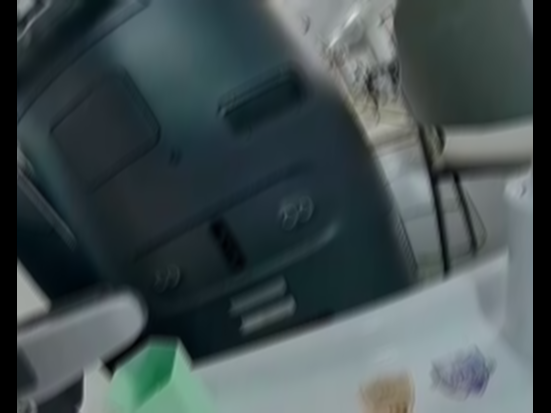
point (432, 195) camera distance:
0.823 m.
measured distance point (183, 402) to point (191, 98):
0.375 m.
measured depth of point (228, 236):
0.443 m.
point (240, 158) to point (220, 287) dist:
0.203 m.
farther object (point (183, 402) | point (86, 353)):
Point (183, 402).
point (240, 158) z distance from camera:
0.425 m.
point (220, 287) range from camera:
0.456 m.
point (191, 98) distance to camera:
0.400 m.
